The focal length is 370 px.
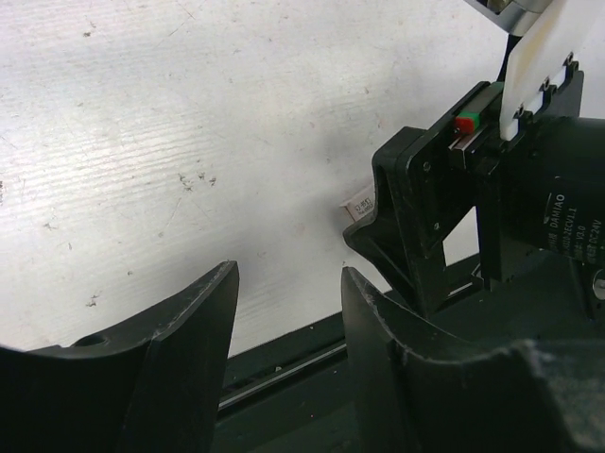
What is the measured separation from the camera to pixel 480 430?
0.039m

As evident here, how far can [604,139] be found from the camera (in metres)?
0.132

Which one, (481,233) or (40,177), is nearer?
(481,233)

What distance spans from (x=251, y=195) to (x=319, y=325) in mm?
104

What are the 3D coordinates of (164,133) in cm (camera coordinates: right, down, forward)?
(-8.3, -6.0, 22.7)

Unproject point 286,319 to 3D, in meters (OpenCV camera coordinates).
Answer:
(-0.009, 0.061, 0.257)

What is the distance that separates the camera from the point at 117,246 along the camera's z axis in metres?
0.220

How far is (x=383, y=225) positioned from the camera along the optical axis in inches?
7.58

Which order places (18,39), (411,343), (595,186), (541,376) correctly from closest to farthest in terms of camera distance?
(541,376) → (411,343) → (595,186) → (18,39)

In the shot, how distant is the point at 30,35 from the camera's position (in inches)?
7.94

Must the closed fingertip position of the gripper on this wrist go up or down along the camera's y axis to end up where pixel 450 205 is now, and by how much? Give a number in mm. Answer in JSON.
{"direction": "up", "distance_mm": 28}

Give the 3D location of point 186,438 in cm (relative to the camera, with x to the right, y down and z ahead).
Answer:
(-2.7, 4.9, 8.7)

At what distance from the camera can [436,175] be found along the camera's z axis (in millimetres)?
140

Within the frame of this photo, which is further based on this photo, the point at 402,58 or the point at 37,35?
the point at 402,58

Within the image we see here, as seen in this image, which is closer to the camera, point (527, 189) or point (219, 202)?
point (527, 189)

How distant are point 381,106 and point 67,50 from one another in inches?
8.01

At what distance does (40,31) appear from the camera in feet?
0.667

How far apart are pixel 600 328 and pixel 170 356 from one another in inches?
17.14

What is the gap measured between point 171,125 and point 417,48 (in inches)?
7.60

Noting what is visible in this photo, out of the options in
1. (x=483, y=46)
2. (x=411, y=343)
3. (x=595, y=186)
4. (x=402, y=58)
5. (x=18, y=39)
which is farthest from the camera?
(x=483, y=46)

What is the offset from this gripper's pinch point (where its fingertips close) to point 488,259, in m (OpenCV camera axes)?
(0.090, -0.004, 0.017)

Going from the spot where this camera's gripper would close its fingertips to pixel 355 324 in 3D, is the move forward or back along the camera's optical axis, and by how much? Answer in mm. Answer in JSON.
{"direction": "back", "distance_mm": 47}

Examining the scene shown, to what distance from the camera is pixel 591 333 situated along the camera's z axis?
0.357m

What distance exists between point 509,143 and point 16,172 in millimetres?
243

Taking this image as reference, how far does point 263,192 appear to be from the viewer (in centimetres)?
24.8

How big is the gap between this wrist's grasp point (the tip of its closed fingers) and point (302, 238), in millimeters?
110

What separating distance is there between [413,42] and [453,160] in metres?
0.188
